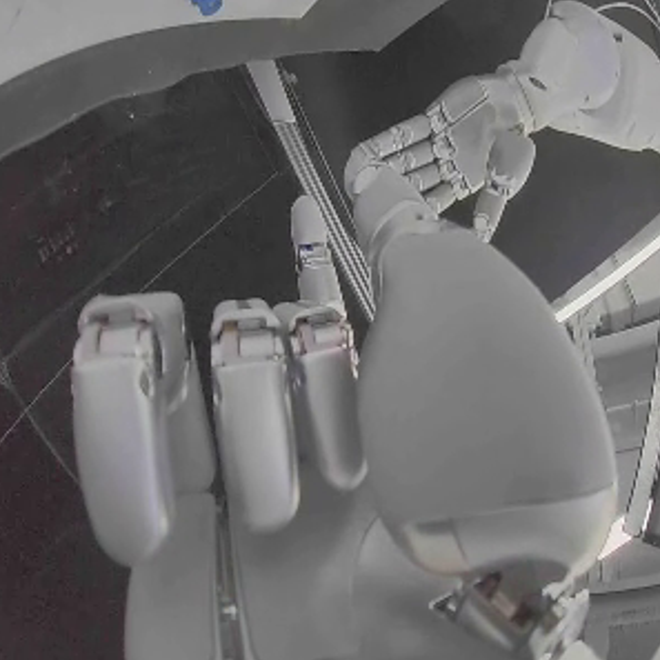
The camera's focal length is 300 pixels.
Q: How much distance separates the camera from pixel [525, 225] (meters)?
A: 0.903 meters
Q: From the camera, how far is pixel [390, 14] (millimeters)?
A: 373 millimeters
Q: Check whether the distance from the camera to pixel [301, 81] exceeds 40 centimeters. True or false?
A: true
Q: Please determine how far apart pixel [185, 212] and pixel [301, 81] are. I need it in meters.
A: 0.525 meters
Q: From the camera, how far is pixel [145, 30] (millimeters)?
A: 140 millimeters
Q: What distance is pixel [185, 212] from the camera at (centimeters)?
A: 62.5 centimeters
